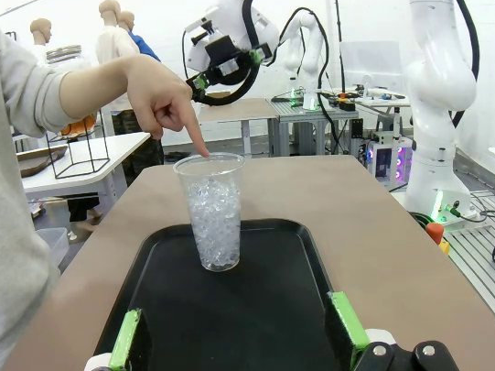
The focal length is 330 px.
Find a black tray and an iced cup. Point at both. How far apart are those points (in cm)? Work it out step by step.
Black tray: pixel (242, 343), depth: about 33.6 cm
Iced cup: pixel (209, 178), depth: about 38.4 cm
Offset in the image plane: about 18.3 cm
Depth offset = 38.4 - 33.6 = 4.8 cm
Distance = sqrt(offset in the image plane^2 + depth offset^2) = sqrt(18.3^2 + 4.8^2) = 18.9 cm
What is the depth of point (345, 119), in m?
2.16
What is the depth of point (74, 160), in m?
1.06
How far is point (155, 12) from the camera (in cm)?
337.4
